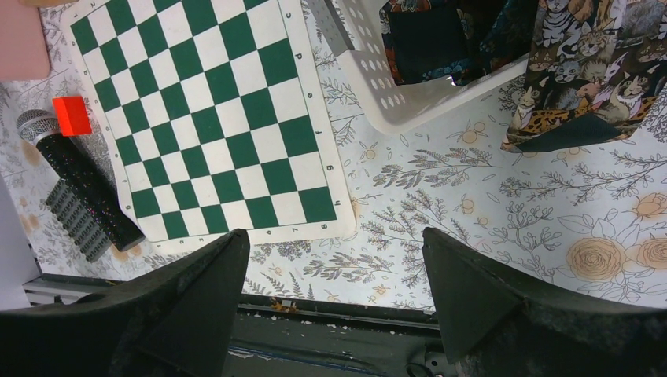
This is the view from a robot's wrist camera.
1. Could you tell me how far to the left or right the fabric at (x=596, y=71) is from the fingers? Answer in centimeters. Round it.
right by 14
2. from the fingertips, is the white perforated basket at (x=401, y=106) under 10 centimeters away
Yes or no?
No
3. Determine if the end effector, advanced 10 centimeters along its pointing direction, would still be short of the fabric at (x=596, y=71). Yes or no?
No
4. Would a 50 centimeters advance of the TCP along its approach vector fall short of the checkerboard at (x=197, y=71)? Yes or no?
No
